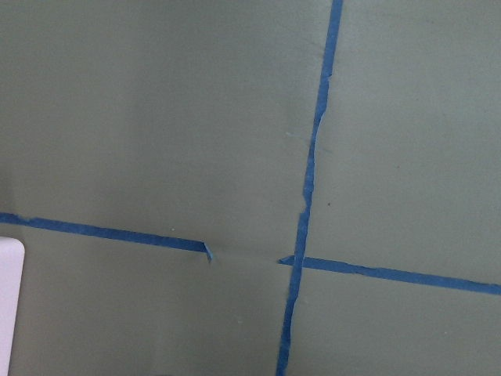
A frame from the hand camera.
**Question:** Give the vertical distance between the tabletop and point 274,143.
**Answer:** 0.0 cm

